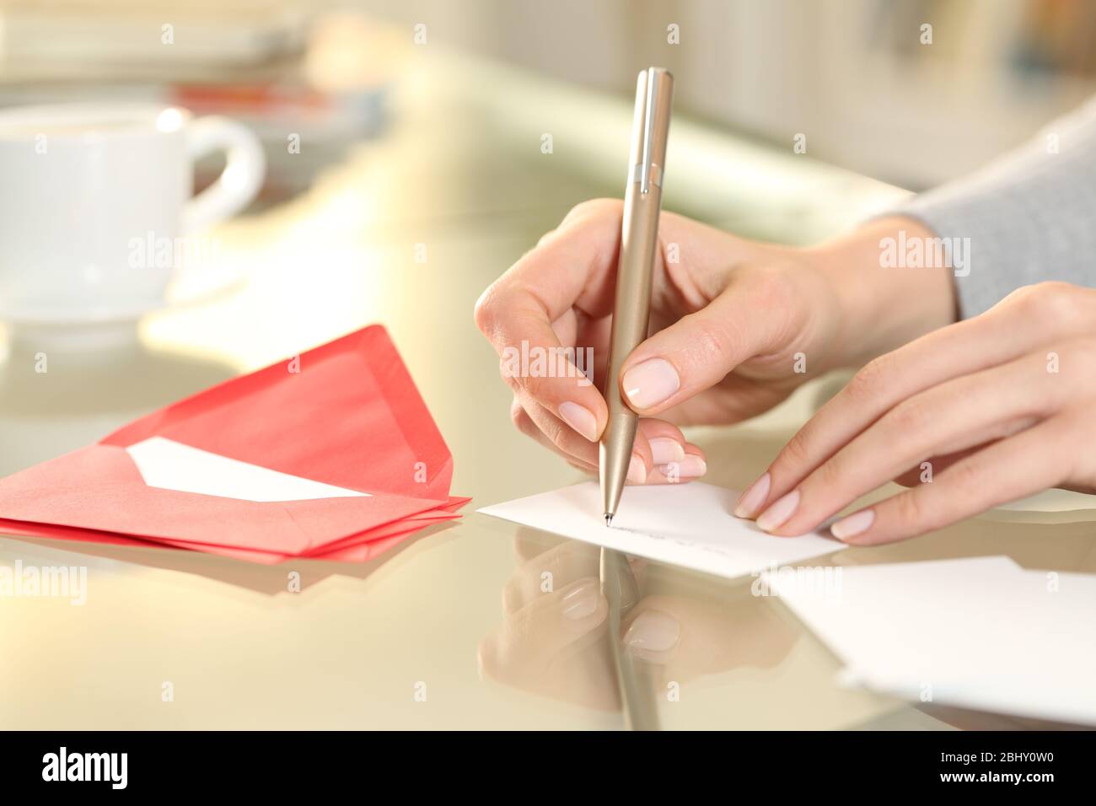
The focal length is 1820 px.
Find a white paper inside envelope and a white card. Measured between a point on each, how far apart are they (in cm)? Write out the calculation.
White paper inside envelope: at (222, 474), depth ≈ 53.8 cm
White card: at (667, 528), depth ≈ 51.1 cm
Difference in the image plane ≈ 13.0 cm
Depth difference = 53.8 − 51.1 = 2.7 cm
Total distance = √(difference in the image plane² + depth difference²) = √(13.0² + 2.7²) = 13.3 cm
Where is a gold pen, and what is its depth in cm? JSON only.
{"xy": [635, 271], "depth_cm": 54.5}
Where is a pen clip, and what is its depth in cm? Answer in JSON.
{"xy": [651, 128], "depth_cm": 55.5}
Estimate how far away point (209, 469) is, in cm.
54.2
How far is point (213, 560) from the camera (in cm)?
48.9
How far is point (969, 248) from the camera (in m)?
0.68
